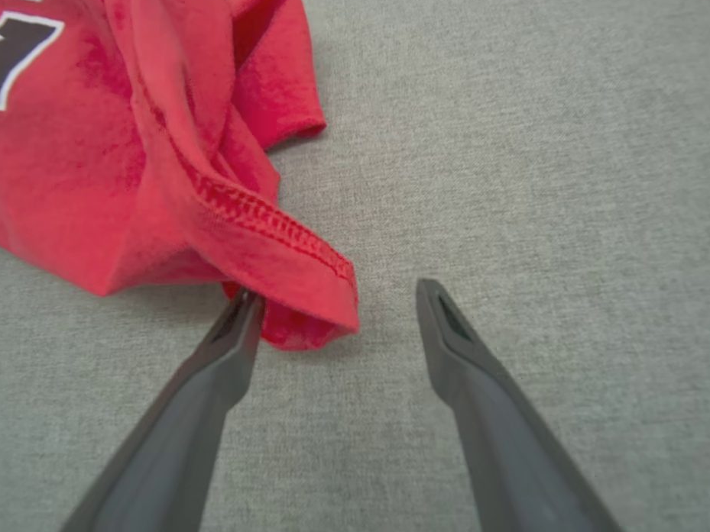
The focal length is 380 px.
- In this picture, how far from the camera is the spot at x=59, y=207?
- 122 mm
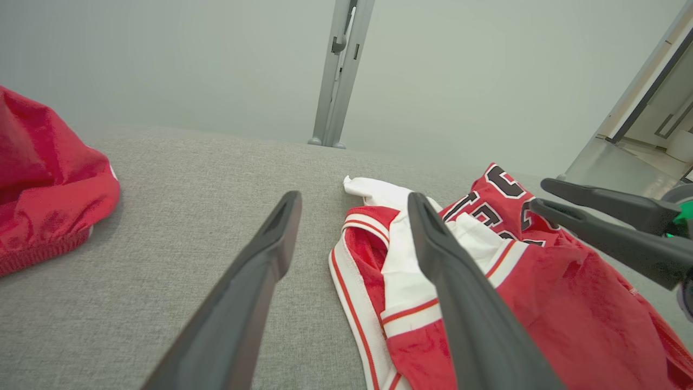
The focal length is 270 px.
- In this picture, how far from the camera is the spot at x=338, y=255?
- 225 mm
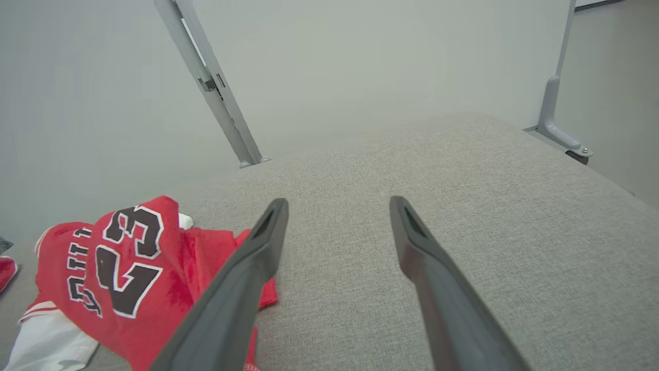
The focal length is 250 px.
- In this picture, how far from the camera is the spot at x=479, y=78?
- 748 mm
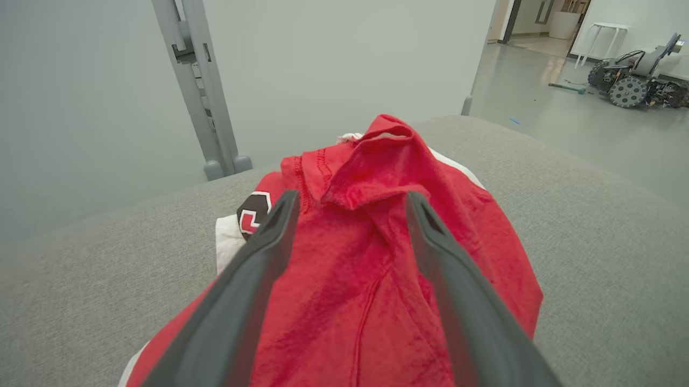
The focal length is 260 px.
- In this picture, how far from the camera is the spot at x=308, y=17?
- 596 mm
